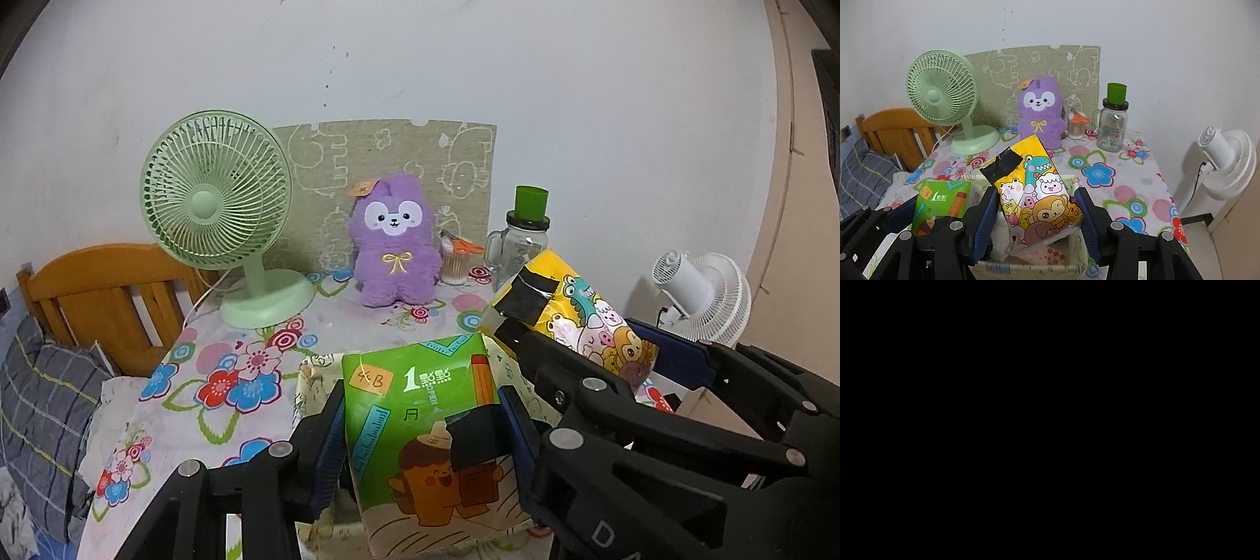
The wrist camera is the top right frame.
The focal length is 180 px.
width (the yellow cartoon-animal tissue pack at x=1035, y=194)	4 cm.
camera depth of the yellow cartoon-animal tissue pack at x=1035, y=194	10 cm.
